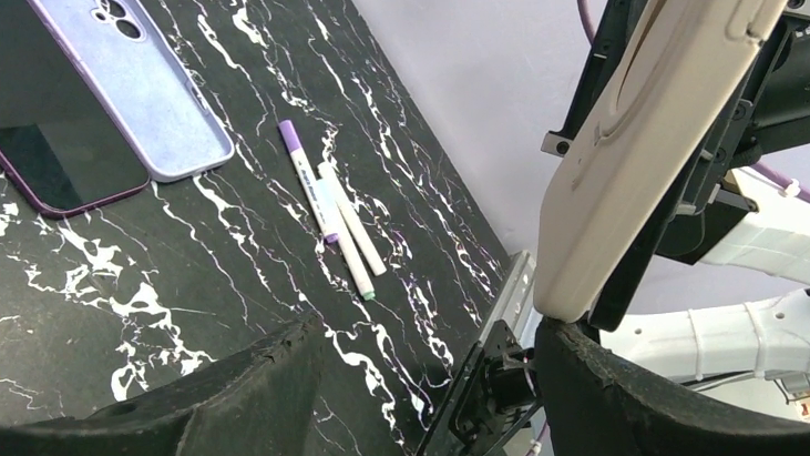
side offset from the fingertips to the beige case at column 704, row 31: 0.050 m right
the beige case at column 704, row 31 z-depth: 0.083 m
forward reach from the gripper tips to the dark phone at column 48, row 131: 0.160 m
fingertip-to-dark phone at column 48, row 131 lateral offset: 0.229 m left
